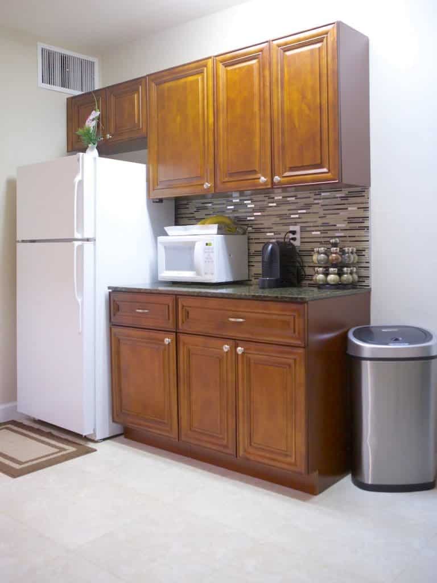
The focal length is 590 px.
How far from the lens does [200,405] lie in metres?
2.97

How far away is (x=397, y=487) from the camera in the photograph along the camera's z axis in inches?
103

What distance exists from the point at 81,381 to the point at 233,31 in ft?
7.30

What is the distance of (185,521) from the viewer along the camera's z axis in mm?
2391

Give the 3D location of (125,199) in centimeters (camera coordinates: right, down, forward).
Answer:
(-54, -54, 348)

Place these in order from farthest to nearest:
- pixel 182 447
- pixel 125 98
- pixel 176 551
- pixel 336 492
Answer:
1. pixel 125 98
2. pixel 182 447
3. pixel 336 492
4. pixel 176 551

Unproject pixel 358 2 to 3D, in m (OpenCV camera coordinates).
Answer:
(0.71, -1.46, 3.01)

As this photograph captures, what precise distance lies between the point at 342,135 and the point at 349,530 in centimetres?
171

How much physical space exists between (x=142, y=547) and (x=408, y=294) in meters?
1.68

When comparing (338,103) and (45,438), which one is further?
(45,438)

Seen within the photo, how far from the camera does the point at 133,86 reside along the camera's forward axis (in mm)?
3668

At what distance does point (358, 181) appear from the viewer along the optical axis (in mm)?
2908

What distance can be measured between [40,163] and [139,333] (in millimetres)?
1211

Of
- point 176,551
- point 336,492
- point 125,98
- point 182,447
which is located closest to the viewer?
point 176,551

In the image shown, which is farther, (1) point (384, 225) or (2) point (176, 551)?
(1) point (384, 225)

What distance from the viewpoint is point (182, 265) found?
3.41 m

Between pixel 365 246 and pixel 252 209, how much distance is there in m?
0.76

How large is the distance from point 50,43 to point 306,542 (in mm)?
3510

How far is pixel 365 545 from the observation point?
2156mm

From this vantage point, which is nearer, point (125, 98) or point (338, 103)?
point (338, 103)

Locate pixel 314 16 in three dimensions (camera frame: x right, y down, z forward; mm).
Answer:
(515, -1466, 3176)

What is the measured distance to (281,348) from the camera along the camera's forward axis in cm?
262

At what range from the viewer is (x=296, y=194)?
3.27 meters
